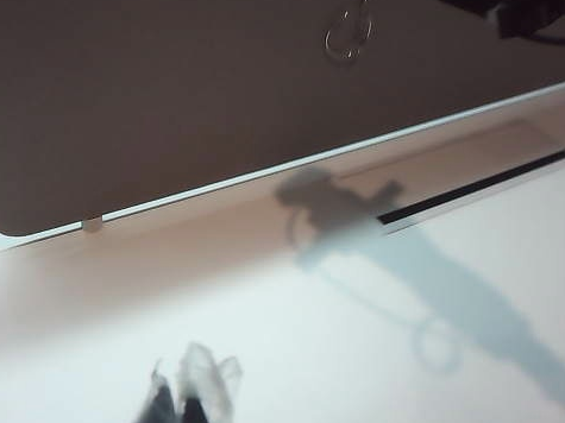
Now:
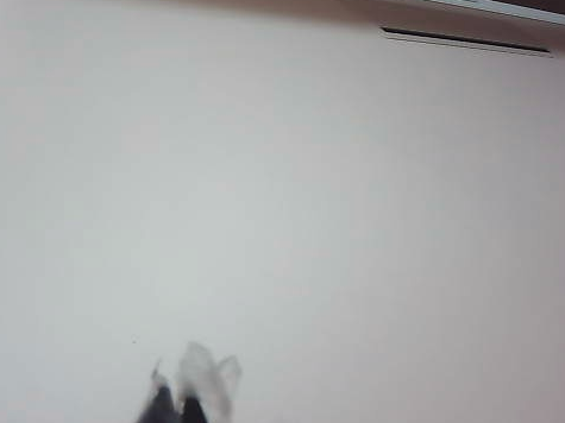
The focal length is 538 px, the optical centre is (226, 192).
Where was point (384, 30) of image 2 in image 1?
[382, 221]
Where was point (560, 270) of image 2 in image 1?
out of view
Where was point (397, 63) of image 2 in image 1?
[399, 282]
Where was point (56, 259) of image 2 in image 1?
out of view
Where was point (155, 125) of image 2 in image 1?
out of view
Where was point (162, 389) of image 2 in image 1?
moved
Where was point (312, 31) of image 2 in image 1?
[307, 269]
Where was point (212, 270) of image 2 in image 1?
out of view
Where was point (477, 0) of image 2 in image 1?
[482, 108]
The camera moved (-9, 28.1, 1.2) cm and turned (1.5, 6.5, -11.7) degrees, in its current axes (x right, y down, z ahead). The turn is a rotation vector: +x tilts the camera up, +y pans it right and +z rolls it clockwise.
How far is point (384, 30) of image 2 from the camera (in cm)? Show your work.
In image 1: (382, 221)
Lens distortion: small
Corrected for the turn = (382, 221) rotated by (-1.5, -6.5, 11.7) degrees = (308, 258)
Shift in y = 258 - 30 = 228 px
Pixels from centre = 258 - 192 = 66 px
Depth = (focal length · move down - pixels from centre · move ahead) / shift = (538 · 28.1 - 66 · 1.2) / 228 = (15117.8 - 79.2) / 228 = 15038.6 / 228 = 66.0 cm
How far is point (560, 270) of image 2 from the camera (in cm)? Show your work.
In image 1: out of view, so can't triangulate
Depth ≈ 37.8 cm
